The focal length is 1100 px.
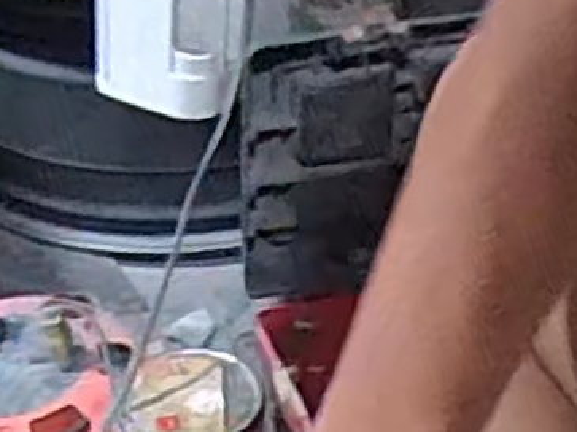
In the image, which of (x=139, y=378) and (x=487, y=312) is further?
(x=139, y=378)

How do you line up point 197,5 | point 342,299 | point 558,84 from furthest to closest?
point 342,299 > point 197,5 > point 558,84

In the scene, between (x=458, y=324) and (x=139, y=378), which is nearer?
(x=458, y=324)

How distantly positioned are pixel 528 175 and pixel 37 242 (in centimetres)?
81.9

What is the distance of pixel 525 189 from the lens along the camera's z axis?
34.7 cm

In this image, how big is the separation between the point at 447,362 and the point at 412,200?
0.059 metres

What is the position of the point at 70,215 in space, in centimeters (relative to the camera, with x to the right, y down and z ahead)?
(-21.8, -0.1, 109.3)

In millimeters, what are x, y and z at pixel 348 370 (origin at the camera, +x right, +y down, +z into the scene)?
(21, 53, 375)

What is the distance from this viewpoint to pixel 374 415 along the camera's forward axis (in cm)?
36.0

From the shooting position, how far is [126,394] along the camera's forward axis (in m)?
0.743

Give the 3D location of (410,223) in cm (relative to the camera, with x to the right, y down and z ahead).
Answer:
(4.2, 0.2, 37.7)

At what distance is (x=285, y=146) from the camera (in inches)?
29.52

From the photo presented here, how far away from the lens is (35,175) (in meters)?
1.102

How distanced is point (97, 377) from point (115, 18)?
0.272 meters

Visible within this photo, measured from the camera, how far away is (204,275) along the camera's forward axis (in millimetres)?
1067

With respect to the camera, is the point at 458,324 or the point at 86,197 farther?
the point at 86,197

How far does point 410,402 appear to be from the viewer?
0.356 meters

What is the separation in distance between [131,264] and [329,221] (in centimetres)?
35.2

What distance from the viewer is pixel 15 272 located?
106.5 centimetres

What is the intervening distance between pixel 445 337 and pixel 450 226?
1.43 inches

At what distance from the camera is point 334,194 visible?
781mm

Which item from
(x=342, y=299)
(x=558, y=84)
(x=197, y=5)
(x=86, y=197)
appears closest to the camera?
(x=558, y=84)

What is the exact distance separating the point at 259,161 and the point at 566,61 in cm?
42.9
